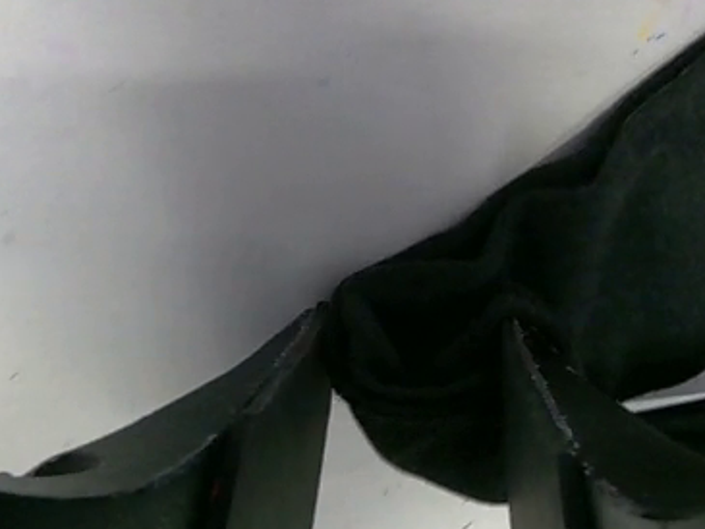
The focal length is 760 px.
In the real scene, pixel (x=269, y=346) and pixel (x=337, y=6) are separated by 56 mm, point to point.
In the real scene, pixel (x=140, y=456) and pixel (x=483, y=68) are separated by 94 mm, point to point.
In the real scene, pixel (x=217, y=20) and pixel (x=112, y=278) are separated by 50 mm, point to point.
Along the camera's viewing axis, pixel (x=140, y=456) is 84 mm out.
In this image, the depth of pixel (x=269, y=346) is roughly 128 mm.
The estimated depth of pixel (x=337, y=6) from the camera is 126 mm.
